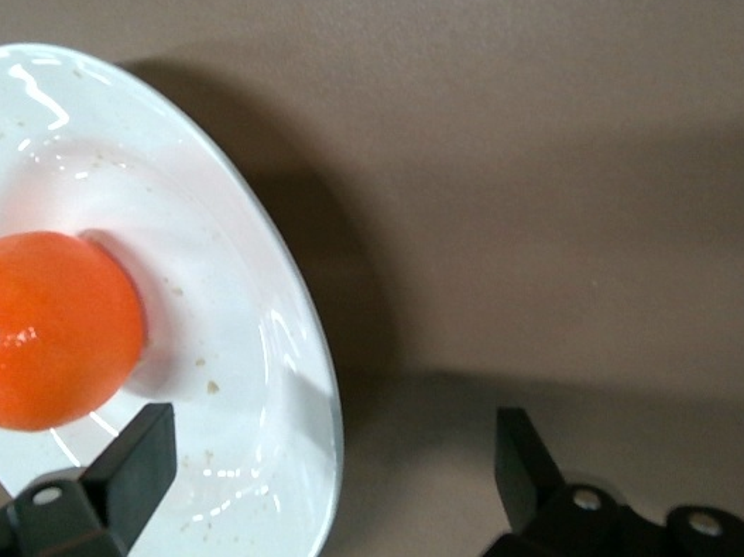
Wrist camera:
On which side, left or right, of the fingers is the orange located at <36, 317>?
Left
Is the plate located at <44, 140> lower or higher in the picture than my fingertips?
Higher
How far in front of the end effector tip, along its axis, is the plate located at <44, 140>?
2.0 inches
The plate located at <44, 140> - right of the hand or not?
Nope
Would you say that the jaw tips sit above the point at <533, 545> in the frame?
Yep
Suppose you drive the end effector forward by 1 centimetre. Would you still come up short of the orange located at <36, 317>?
Yep
